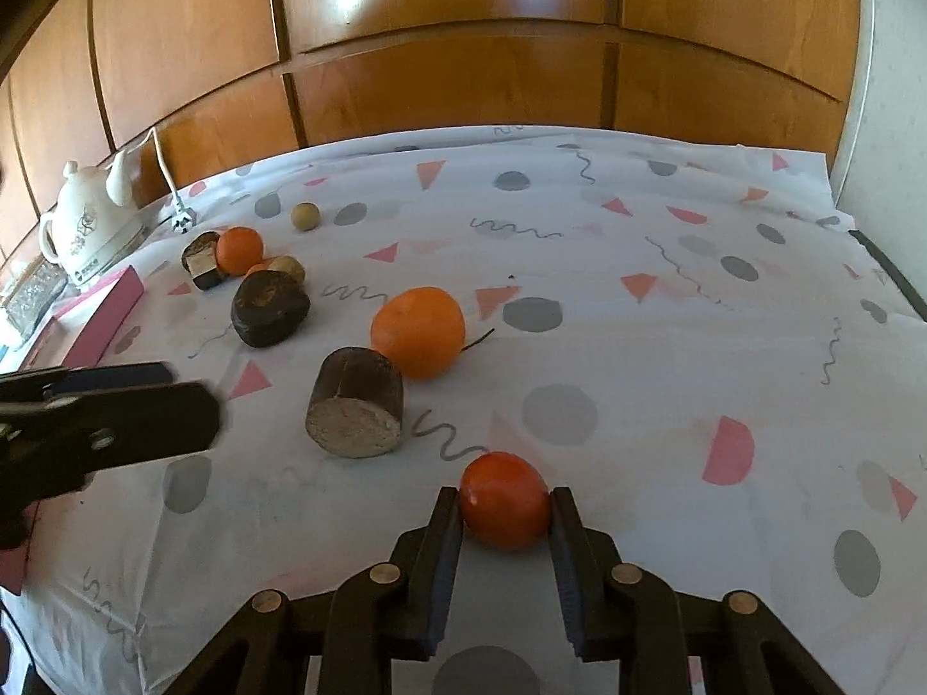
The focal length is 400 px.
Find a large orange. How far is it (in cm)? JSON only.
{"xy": [418, 331], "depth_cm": 15.0}
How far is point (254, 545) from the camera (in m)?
0.116
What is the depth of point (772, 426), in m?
0.147
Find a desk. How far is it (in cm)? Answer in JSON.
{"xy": [641, 357], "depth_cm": 17.7}
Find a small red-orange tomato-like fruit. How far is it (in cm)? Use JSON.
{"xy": [507, 501], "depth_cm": 10.8}
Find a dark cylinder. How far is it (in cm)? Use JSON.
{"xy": [356, 411], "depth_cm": 12.6}
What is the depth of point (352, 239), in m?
0.263
